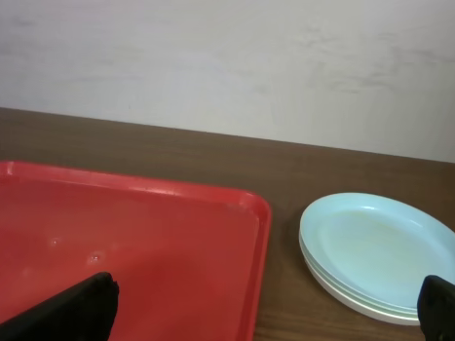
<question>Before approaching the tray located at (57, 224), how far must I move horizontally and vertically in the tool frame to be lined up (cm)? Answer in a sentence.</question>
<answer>To line the gripper up with the tray located at (57, 224) in its own frame, it should move 24.0 centimetres to the left and 13.0 centimetres down.</answer>
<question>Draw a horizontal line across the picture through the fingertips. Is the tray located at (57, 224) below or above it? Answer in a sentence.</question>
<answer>The tray located at (57, 224) appears above the fingertips in the picture.</answer>
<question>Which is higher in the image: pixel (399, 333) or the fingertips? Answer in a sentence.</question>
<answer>In the image, the fingertips appear higher than pixel (399, 333).</answer>
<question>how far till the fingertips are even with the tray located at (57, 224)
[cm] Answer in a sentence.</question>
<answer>Along where the gripper points, the separation between its tips and the tray located at (57, 224) is 22.9 centimetres.</answer>
